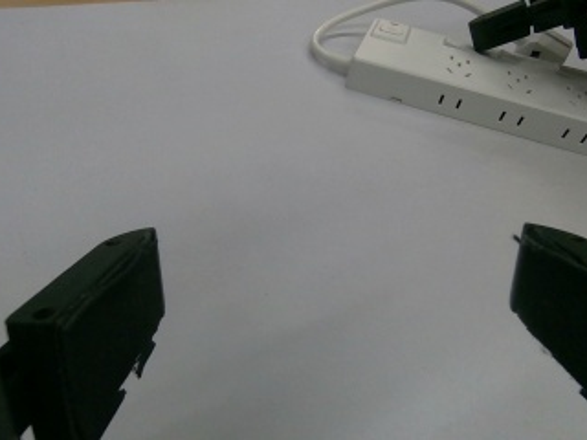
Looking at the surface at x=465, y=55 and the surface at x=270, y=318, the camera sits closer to the surface at x=270, y=318.
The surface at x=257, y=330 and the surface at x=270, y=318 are 0.8cm apart.
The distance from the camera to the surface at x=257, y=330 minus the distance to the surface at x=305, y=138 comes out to -9.1cm.
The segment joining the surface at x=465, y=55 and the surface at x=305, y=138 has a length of 15.6cm.
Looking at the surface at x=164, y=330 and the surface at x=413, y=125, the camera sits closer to the surface at x=164, y=330.
